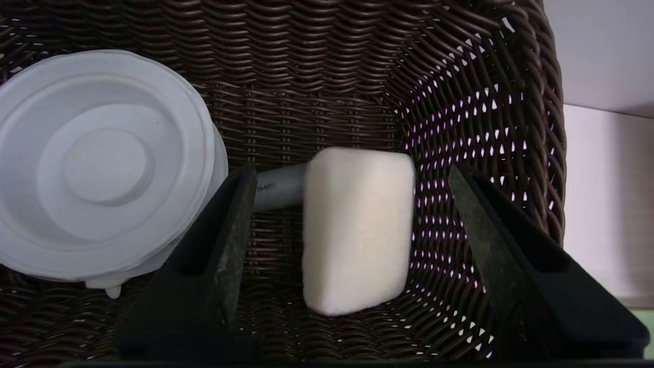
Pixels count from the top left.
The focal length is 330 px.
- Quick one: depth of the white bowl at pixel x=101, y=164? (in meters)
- 0.163 m.
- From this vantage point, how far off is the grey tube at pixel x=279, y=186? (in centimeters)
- 19.7 cm.
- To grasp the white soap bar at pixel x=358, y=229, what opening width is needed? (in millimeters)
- 61 mm.
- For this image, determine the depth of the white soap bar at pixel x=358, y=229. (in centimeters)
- 17.0 cm.
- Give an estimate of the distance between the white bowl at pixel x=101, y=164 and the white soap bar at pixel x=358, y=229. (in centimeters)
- 13.3 cm.
